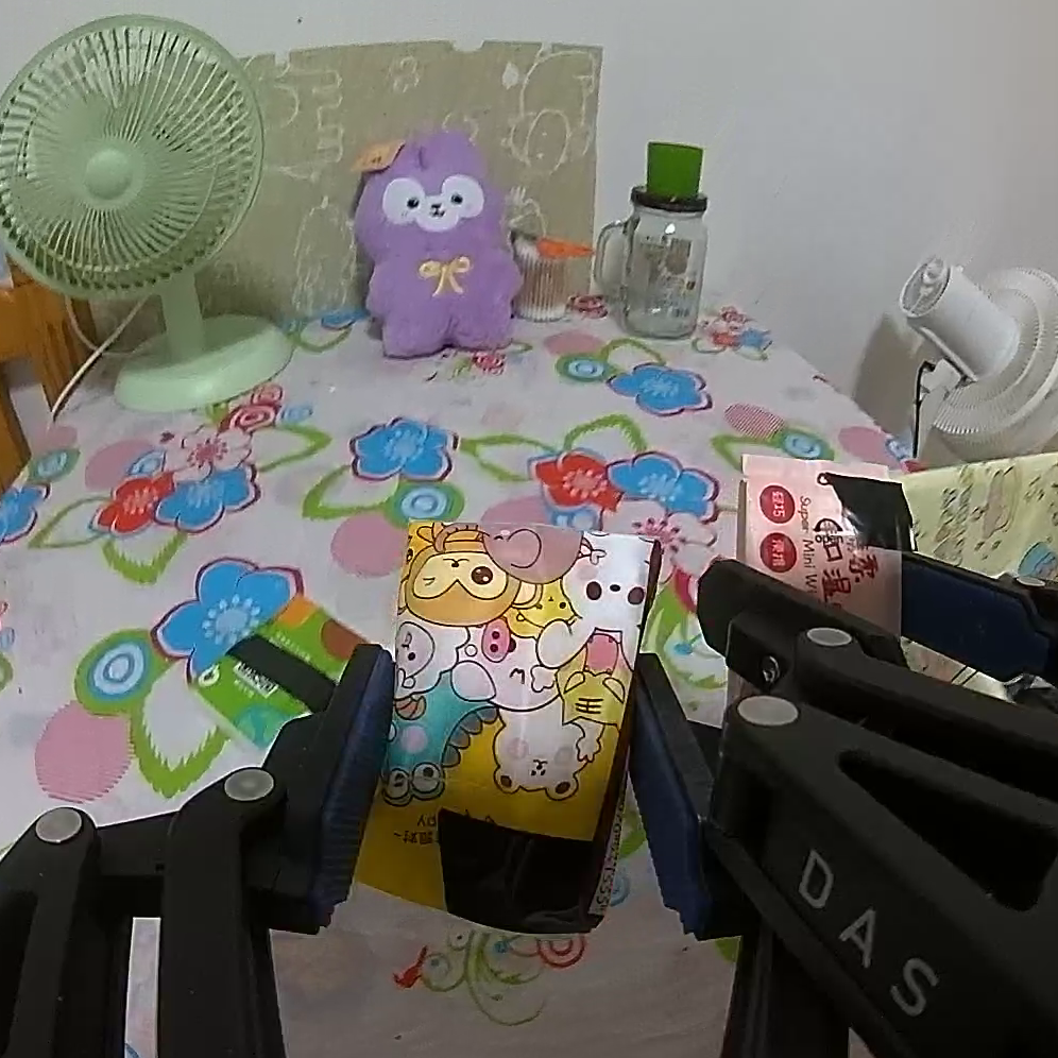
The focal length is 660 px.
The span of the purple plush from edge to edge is one hundred thirty-three millimetres.
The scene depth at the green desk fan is three hundred fifty-seven millimetres.
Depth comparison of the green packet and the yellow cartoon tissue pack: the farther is the green packet.
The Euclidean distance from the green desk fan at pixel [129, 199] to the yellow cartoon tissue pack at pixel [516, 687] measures four hundred twenty-four millimetres.
